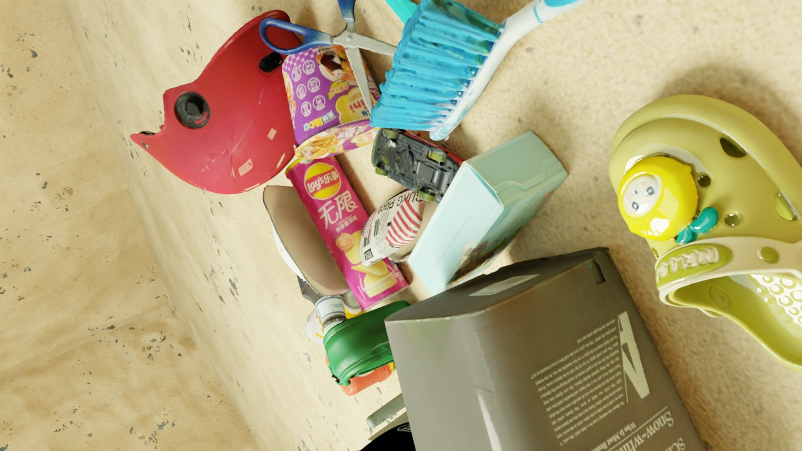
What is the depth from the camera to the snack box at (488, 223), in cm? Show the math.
Edge pixels: (541, 140), (419, 279)
True size across the view ≈ 16.3 cm
Size in the image = √((541 − 419)² + (279 − 140)²) = 185 px
Focal length ≈ 570 px
Distance from the camera = focal length × true size ÷ size in the image = 570 × 16.3 ÷ 185 = 50.2 cm
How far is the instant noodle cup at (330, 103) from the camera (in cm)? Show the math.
Edge pixels: (308, 49), (340, 153)
True size across the view ≈ 11.5 cm
Size in the image = √((340 − 308)² + (153 − 49)²) = 109 px
Distance from the camera = focal length × true size ÷ size in the image = 570 × 11.5 ÷ 109 = 60.1 cm
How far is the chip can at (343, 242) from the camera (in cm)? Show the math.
Edge pixels: (299, 162), (380, 301)
True size across the view ≈ 21.0 cm
Size in the image = √((380 − 299)² + (301 − 162)²) = 161 px
Distance from the camera = focal length × true size ÷ size in the image = 570 × 21.0 ÷ 161 = 74.3 cm
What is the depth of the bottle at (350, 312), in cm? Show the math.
Edge pixels: (306, 336), (354, 297)
True size across the view ≈ 9.9 cm
Size in the image = √((354 − 306)² + (336 − 297)²) = 62 px
Distance from the camera = focal length × true size ÷ size in the image = 570 × 9.9 ÷ 62 = 91.0 cm
